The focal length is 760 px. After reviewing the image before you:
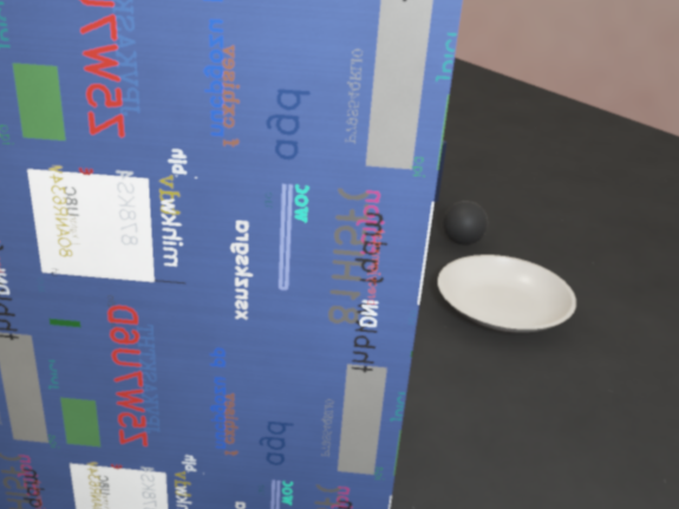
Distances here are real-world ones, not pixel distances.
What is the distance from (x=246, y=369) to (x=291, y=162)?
0.097 meters

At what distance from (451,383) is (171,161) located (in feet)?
1.028

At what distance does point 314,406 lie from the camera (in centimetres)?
32.8

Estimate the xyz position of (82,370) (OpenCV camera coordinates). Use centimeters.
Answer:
(-11.1, 5.0, 32.5)

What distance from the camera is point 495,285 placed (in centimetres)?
63.5

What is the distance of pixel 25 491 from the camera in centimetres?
36.4

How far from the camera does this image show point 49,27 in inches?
9.91

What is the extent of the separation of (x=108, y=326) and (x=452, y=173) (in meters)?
0.584

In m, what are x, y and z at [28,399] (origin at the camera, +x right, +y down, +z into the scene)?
(-0.138, 0.065, 0.335)

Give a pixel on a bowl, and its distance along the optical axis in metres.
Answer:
[507,293], 0.626 metres

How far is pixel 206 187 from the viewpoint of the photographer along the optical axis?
10.97 inches

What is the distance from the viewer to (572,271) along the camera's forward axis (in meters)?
0.673

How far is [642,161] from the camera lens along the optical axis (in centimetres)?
90.7

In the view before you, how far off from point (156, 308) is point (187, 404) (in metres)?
0.050

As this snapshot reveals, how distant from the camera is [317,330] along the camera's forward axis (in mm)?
308
